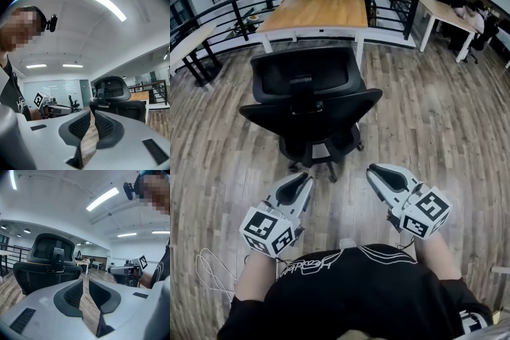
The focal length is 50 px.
For this image, determine the depth of the chair seen at x=116, y=96. Use feet.
The depth is 1.0 feet.
From the camera's point of view, which is nearer: the point at x=58, y=83 or the point at x=73, y=77?
The point at x=58, y=83 is nearer.
What's the distance to the point at x=83, y=61 from the camera position? Use feet.
It's roughly 12.2 feet from the lens.
Nearer to camera: the point at x=132, y=48, or the point at x=102, y=86?
Closer: the point at x=102, y=86
Give me the range from the camera to the point at x=113, y=60. Use feet.
About 7.6 feet.
distance from the point at x=81, y=49 to the chair seen at x=116, y=96? Use feet.
Around 10.6 feet.
